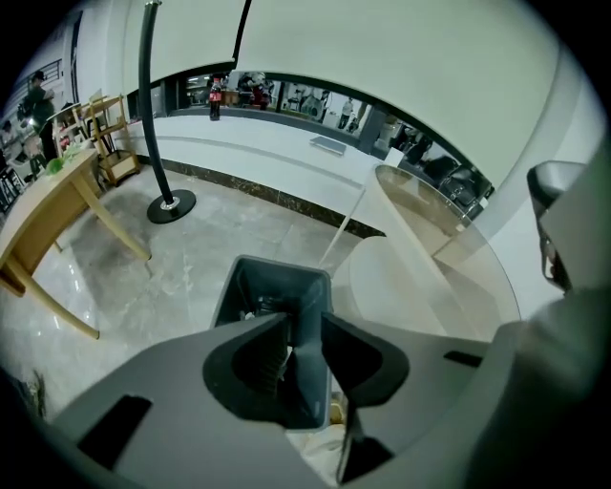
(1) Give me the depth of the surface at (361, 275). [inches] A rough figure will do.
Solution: 16
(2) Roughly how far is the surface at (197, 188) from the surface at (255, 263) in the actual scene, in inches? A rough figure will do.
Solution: 35
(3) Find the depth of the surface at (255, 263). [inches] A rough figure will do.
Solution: 10
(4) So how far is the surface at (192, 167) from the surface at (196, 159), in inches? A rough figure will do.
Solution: 4
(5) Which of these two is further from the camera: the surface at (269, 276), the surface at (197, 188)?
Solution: surface at (197, 188)
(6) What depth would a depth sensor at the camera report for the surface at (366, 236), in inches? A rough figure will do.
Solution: 33
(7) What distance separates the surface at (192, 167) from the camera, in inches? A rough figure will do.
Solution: 31
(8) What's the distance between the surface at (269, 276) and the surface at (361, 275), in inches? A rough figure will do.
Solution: 11
